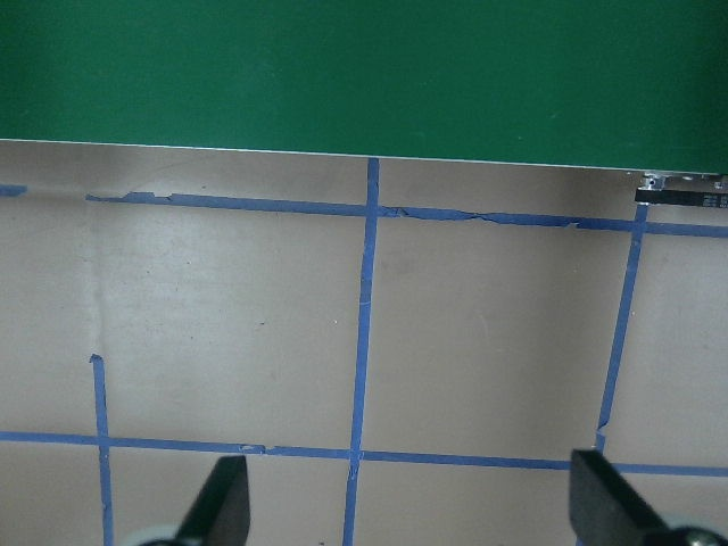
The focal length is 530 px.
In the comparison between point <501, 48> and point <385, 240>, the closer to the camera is point <501, 48>.
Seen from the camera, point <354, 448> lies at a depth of 51.6 centimeters.
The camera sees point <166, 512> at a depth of 53.0 centimeters.
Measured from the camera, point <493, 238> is 46.9 centimeters away.
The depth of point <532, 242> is 47.0 centimeters.
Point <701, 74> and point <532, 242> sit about 17.5 centimeters from each other.
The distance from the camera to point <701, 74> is 37.0 centimeters.
